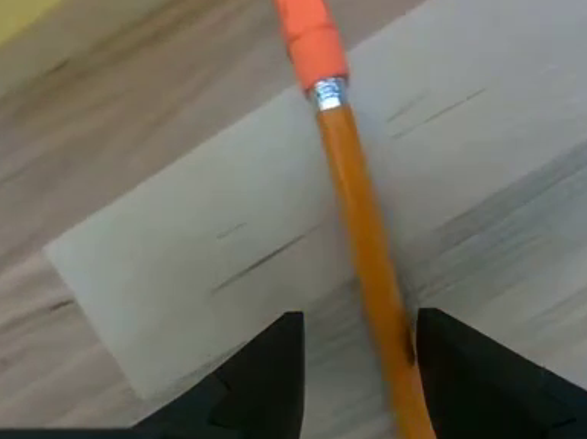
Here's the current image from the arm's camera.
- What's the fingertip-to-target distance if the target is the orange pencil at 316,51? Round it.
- 6 centimeters away.
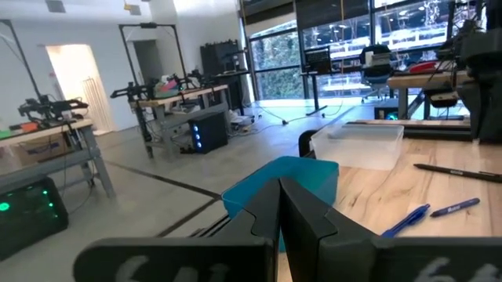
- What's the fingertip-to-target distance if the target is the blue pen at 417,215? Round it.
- 36 centimeters away.
